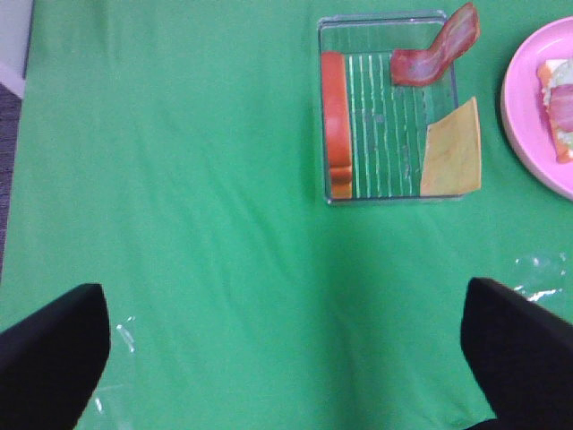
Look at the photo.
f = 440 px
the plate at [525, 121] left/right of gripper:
right
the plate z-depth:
470 mm
